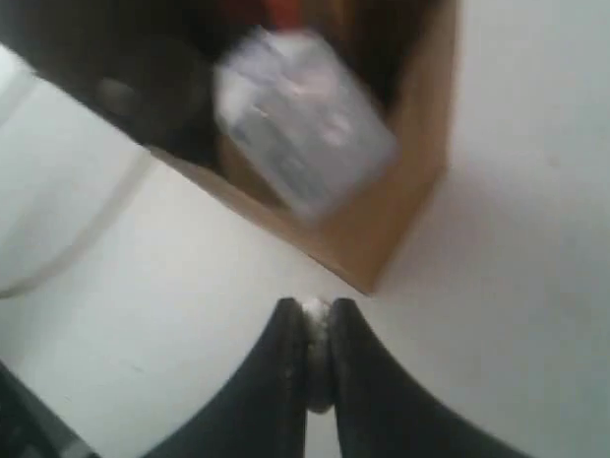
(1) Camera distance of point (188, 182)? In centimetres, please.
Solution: 49.0 centimetres from the camera.
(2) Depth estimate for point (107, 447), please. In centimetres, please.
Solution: That's 44.4 centimetres.
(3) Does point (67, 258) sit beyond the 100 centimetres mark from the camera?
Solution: No.
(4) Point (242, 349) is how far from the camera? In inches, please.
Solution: Estimated at 17.4 inches.
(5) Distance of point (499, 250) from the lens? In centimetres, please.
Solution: Estimated at 42.2 centimetres.
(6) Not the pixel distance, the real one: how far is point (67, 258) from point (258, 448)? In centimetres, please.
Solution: It comes to 48.8 centimetres.
